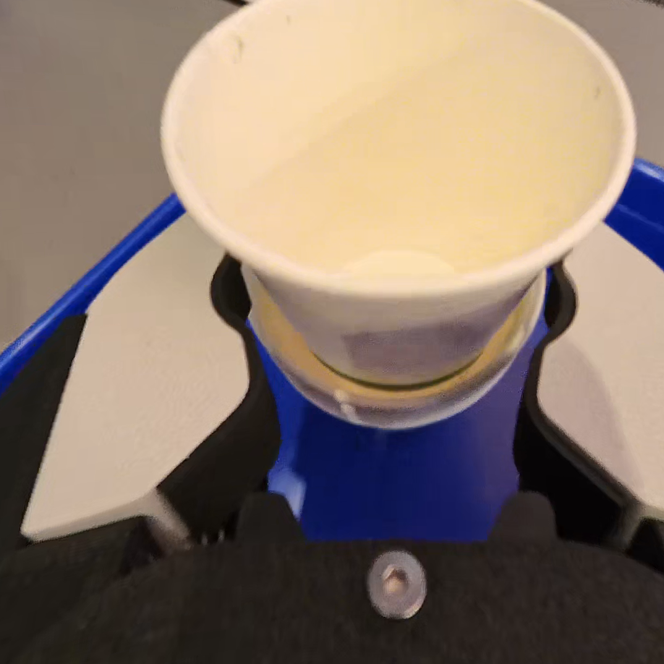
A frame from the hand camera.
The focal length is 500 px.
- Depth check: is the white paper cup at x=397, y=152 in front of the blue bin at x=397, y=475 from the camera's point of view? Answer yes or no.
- Yes.
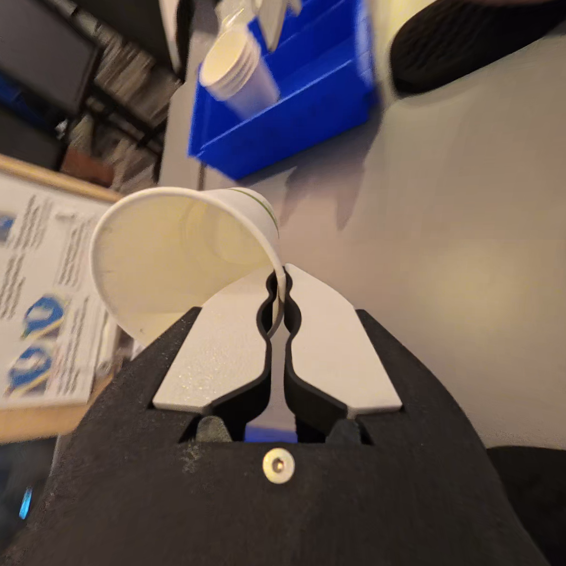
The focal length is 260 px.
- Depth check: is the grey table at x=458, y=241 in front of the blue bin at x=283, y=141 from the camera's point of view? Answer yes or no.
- Yes.
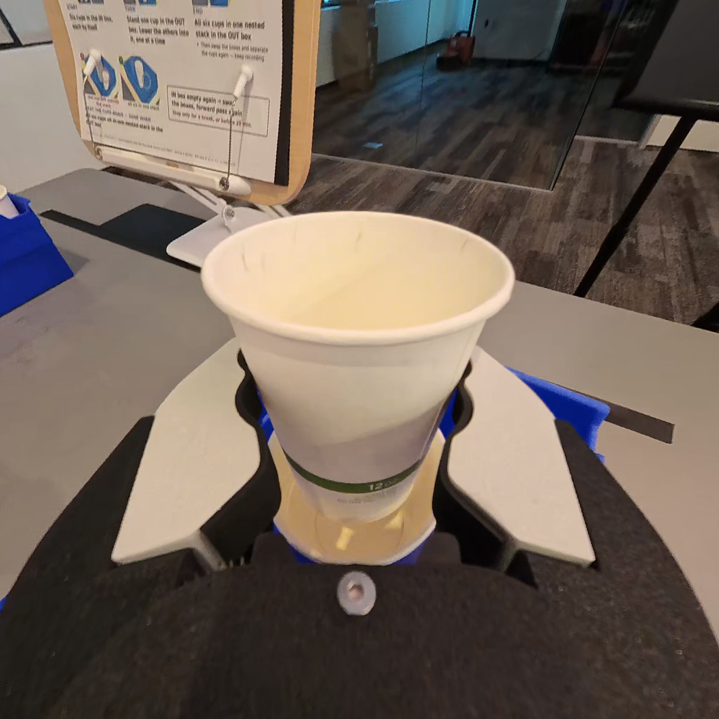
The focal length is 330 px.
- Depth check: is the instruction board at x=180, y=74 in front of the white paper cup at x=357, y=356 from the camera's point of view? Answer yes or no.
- No.
